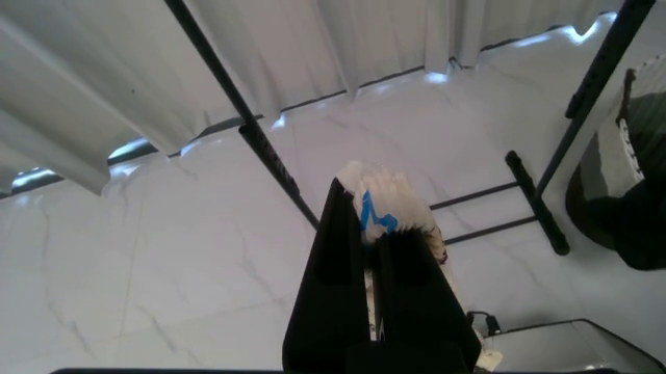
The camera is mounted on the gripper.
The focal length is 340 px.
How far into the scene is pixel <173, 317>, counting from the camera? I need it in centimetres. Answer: Roughly 128.1 centimetres from the viewpoint.
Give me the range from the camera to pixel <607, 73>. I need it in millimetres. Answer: Somewhere near 685 millimetres.
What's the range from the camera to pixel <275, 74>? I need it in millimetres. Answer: Maybe 1507 millimetres.
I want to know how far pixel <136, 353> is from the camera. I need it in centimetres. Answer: Its depth is about 124.0 centimetres.
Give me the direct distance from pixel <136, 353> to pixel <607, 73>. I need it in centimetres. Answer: Somewhere around 163.3 centimetres.
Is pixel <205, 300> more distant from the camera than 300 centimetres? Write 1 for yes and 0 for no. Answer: 0
